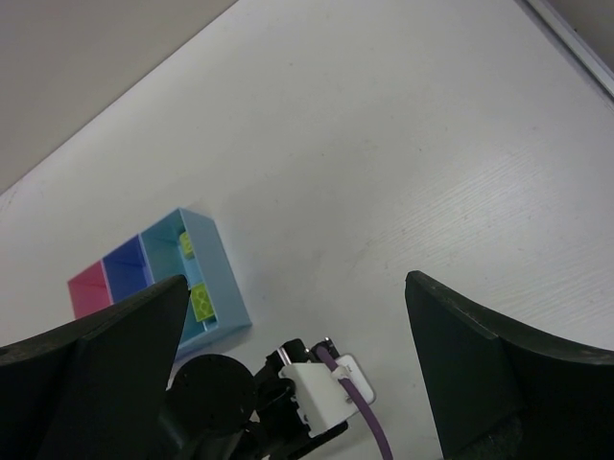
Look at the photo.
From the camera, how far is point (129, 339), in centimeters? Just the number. 10.2
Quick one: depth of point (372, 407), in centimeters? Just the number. 42.2
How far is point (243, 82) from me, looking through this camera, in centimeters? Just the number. 57.2
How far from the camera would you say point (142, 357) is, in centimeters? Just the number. 10.9
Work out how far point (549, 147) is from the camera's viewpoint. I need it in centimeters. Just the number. 39.8
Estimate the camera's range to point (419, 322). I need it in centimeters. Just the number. 13.0
